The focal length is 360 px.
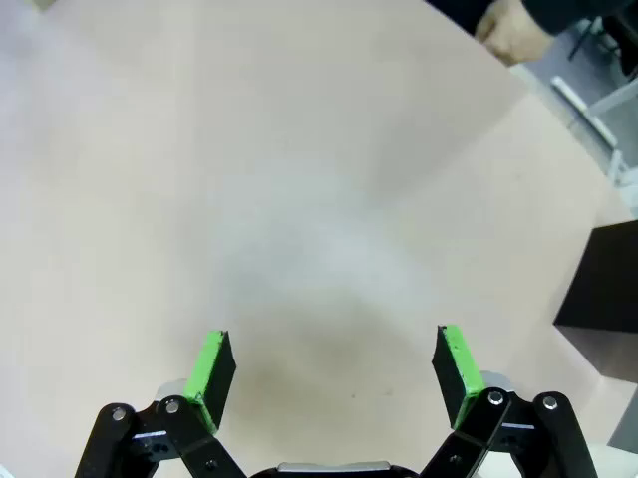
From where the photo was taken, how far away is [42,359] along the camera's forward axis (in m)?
0.213

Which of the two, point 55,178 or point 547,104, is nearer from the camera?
point 55,178

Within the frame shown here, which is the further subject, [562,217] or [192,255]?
[562,217]

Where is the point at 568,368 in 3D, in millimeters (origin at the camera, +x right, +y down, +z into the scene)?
(239, 116, 276)

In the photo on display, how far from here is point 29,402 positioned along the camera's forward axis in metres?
0.207

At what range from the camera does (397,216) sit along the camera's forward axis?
0.263m

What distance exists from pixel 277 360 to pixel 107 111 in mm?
232

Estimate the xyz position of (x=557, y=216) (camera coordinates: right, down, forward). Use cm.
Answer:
(22.2, -2.9, 28.6)

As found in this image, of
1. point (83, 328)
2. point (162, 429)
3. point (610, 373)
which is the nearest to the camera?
point (162, 429)

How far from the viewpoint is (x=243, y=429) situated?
233 millimetres

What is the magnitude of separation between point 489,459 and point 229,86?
381 millimetres

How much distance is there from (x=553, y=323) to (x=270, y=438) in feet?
0.852

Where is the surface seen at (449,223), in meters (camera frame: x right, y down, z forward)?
(0.100, -0.019, 0.268)

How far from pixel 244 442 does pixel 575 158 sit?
0.396 m

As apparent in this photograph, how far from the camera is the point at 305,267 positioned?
0.250m

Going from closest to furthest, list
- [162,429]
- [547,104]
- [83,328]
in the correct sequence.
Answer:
[162,429]
[83,328]
[547,104]

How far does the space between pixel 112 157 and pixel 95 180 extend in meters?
0.021

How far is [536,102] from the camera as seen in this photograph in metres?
0.296

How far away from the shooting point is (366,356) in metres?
0.250

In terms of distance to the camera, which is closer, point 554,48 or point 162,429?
point 162,429

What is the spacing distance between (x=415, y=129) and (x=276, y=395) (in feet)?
0.742

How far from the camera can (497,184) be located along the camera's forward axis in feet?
0.915

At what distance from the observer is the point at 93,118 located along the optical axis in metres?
0.236
